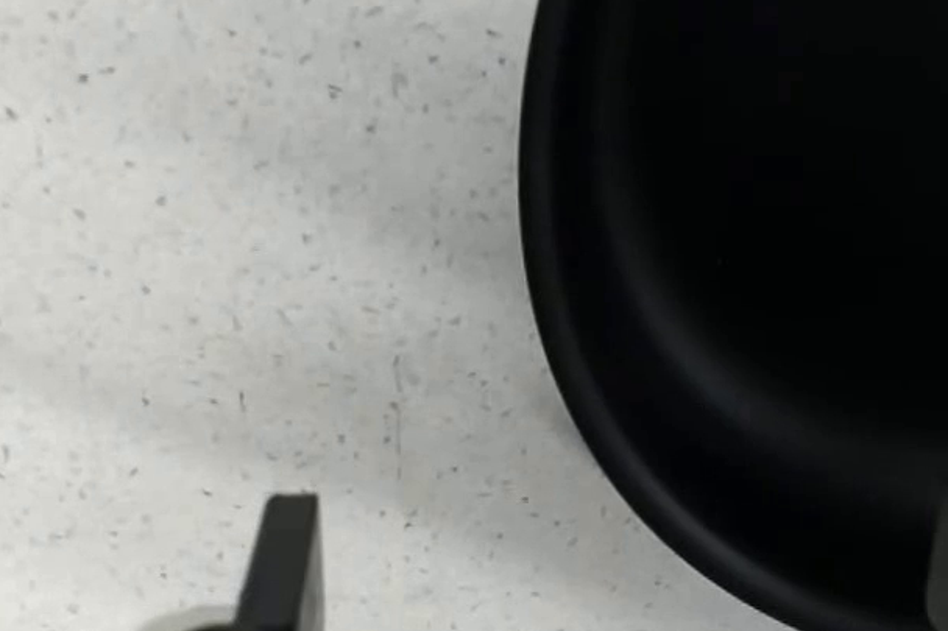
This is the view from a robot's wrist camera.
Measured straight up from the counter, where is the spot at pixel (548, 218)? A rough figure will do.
0.06 m.
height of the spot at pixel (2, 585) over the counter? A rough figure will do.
0.00 m.
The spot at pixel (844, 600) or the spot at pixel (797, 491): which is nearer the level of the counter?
The spot at pixel (797, 491).
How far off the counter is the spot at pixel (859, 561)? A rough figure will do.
0.04 m.
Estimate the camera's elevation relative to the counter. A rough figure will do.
0.26 m.
